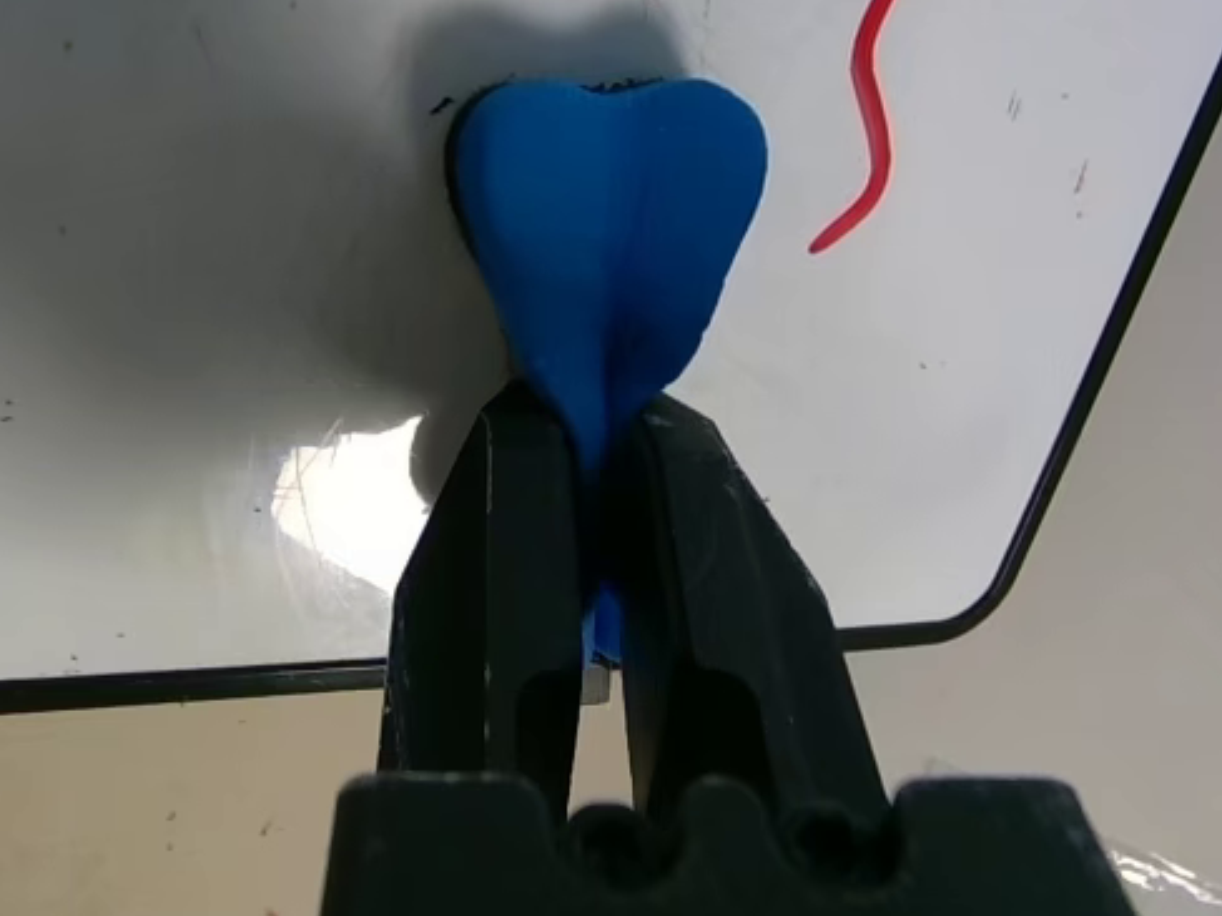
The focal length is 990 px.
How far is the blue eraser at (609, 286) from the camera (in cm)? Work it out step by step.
True size ≈ 3.9 cm
Edge pixels: (606, 90), (612, 441)
Apparent size = √((612 − 606)² + (441 − 90)²) = 351 px
Distance = focal length × true size / apparent size = 990 × 3.9 / 351 = 11.0 cm
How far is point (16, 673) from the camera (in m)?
0.126
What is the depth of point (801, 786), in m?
0.070
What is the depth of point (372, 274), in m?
0.119
